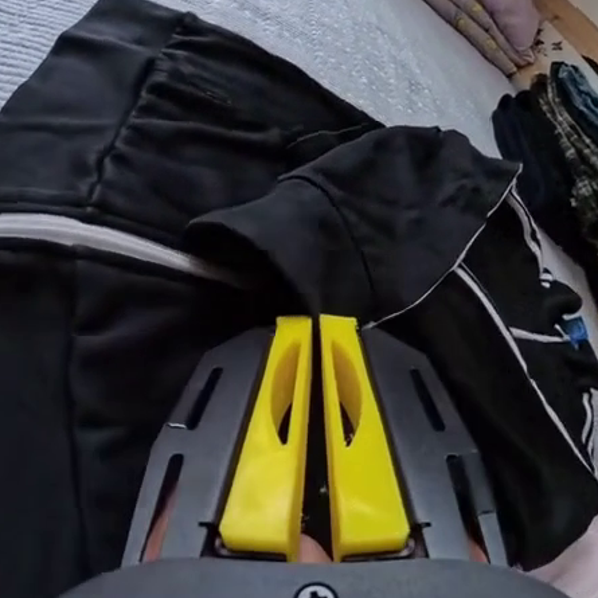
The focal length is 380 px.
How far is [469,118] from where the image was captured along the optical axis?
79.4 cm

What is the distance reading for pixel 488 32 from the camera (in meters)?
1.403

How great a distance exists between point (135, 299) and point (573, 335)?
24.46 inches

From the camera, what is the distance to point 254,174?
272 mm

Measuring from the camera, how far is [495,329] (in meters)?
0.352

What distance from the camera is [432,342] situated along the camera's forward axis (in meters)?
0.283

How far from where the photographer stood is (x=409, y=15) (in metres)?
0.985

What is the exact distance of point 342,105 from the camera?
0.377 metres

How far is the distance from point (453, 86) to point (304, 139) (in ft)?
2.567

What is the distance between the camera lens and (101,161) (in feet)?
0.642

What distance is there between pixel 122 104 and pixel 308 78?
21.1cm

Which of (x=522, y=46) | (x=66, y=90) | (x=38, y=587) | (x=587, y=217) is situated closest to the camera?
(x=38, y=587)

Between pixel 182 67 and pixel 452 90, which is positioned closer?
pixel 182 67

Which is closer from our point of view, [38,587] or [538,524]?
[38,587]

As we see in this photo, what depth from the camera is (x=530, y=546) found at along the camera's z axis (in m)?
0.265

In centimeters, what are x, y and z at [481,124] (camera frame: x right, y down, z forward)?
(46.0, -45.0, 83.5)

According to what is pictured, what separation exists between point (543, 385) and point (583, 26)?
212.4 cm

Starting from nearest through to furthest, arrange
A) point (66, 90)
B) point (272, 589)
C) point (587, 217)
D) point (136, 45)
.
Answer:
point (272, 589), point (66, 90), point (136, 45), point (587, 217)

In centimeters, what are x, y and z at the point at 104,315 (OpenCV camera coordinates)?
(-9.1, 0.7, 16.4)

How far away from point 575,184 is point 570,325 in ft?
1.326

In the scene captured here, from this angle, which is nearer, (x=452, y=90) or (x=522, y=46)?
(x=452, y=90)

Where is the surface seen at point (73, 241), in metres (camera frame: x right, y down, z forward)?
(-0.107, -0.027, 0.160)

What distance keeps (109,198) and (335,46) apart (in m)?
0.503
